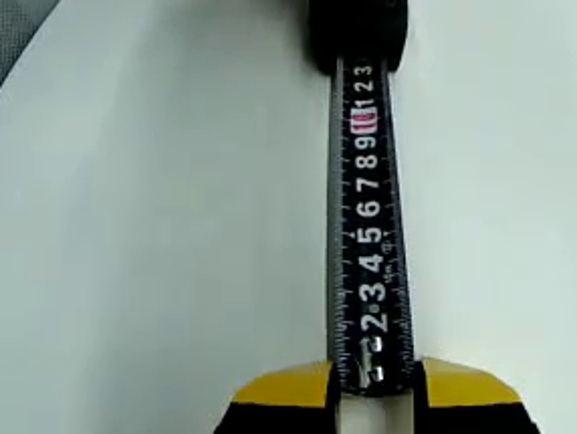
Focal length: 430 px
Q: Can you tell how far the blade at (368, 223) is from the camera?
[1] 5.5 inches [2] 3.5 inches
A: [1] 5.5 inches
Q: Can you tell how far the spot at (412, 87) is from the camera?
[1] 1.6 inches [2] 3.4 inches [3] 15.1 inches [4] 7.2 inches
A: [4] 7.2 inches
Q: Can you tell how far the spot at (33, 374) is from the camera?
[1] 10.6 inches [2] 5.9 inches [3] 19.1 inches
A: [2] 5.9 inches
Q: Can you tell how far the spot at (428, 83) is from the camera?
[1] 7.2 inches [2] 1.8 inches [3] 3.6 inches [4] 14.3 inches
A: [1] 7.2 inches
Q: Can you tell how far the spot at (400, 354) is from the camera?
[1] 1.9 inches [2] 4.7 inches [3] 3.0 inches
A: [2] 4.7 inches
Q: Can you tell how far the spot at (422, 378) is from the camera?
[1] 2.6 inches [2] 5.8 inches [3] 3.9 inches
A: [3] 3.9 inches
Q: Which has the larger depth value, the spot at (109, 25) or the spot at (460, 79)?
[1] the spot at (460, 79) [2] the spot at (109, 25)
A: [2] the spot at (109, 25)
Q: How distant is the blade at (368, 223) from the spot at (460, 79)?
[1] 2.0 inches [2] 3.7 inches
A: [2] 3.7 inches
